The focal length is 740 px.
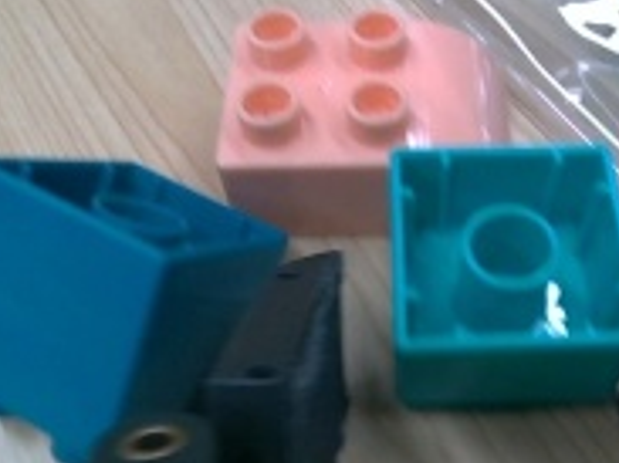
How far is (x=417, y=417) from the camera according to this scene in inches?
4.13

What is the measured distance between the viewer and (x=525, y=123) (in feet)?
0.437

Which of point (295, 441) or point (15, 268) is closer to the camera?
point (295, 441)

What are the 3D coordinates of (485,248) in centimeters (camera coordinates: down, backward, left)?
(0.2, -9.2, -2.3)

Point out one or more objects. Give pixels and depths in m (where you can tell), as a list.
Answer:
- pink brick [363, 106]: 0.112 m
- blue brick [72, 299]: 0.092 m
- teal brick [519, 272]

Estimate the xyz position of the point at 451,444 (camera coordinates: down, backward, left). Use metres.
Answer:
(0.030, -0.102, -0.020)

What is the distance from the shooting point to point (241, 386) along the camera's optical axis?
2.61 inches

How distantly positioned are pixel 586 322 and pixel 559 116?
0.058 m

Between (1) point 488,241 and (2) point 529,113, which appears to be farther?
(2) point 529,113

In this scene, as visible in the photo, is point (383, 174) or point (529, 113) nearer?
point (383, 174)

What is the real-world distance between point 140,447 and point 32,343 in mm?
34

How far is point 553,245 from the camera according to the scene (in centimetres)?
8.3

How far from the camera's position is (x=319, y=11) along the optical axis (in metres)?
0.155

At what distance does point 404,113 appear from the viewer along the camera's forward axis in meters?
0.107

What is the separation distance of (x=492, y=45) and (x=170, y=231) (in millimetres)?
79

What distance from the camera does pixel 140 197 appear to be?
0.371 feet

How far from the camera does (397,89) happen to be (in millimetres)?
109

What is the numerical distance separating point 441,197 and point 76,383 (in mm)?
53
